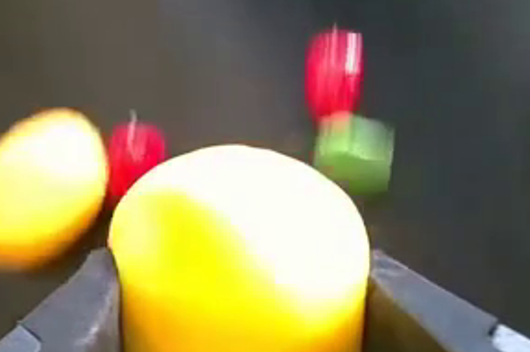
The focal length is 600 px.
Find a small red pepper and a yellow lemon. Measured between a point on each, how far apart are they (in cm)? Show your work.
Small red pepper: pixel (337, 45), depth ~ 29.8 cm
Yellow lemon: pixel (237, 231), depth ~ 8.7 cm
Offset across the image ~ 9.6 cm
Depth offset = 29.8 - 8.7 = 21.1 cm
Distance = sqrt(offset across the image**2 + depth offset**2) = sqrt(9.6**2 + 21.1**2) = 23.2 cm
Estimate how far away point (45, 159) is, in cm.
28.3
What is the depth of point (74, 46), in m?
0.356
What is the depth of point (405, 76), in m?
0.302
